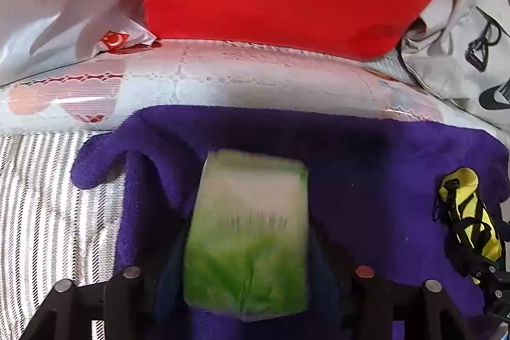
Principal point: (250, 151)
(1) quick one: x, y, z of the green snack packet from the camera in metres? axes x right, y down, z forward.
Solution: -0.002, 0.041, 0.096
